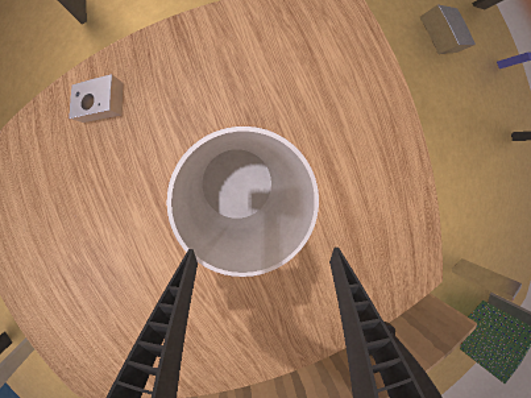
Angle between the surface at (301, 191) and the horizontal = 90 degrees
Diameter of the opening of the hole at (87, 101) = 2.6 centimeters
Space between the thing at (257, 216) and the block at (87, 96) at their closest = 15.9 centimeters
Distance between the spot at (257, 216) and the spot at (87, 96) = 31.4 centimeters
